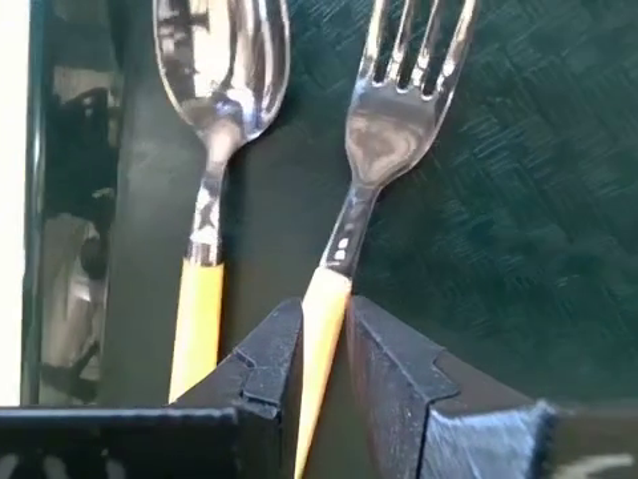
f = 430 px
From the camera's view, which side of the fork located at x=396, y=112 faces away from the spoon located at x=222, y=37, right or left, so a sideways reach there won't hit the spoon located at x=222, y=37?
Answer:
right
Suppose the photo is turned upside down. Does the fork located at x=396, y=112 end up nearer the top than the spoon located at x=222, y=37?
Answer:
yes
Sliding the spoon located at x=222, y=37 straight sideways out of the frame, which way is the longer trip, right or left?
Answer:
right
